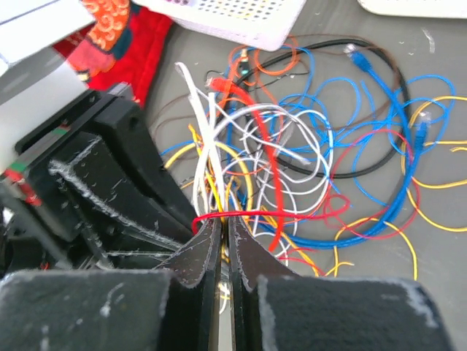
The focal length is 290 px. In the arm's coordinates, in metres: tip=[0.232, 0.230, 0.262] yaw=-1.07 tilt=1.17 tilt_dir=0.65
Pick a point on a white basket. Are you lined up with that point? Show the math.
White basket: pixel (258, 23)
Where the gripper would land if lowered vertically: (288, 242)
Gap right in the image: about -0.008 m
Gap up in the image: about 0.246 m
Image right, in the arm's axes = (cos(yaw), sin(yaw)) = (cos(-1.07), sin(-1.07)) = (0.480, -0.877)
Image up, in the arm's axes = (-sin(yaw), cos(yaw)) = (0.877, 0.480)
Move = gap right * image right + gap up * image up = -0.008 * (0.480, -0.877) + 0.246 * (0.877, 0.480) = (0.212, 0.125) m
Goal = tip + move = (0.232, 0.230) + (0.212, 0.125) = (0.444, 0.355) m
Distance to move = sqrt(0.212^2 + 0.125^2) = 0.246 m
Lined up (within 0.02 m)? 0.246 >= 0.02, so no
